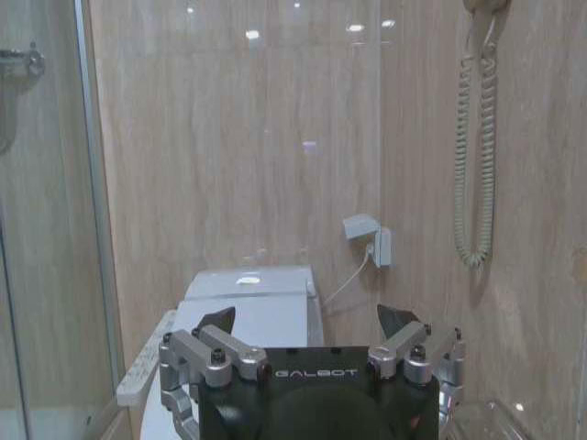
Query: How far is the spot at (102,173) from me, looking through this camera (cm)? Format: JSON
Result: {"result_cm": 112.1}
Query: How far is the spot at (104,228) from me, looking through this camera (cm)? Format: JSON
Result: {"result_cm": 113.7}
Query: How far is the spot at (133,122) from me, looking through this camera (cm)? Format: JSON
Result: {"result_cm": 112.4}
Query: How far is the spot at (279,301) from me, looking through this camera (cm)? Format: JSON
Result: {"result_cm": 84.6}
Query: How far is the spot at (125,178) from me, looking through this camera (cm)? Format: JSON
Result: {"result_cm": 113.8}
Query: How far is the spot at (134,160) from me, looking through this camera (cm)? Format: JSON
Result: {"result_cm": 113.2}
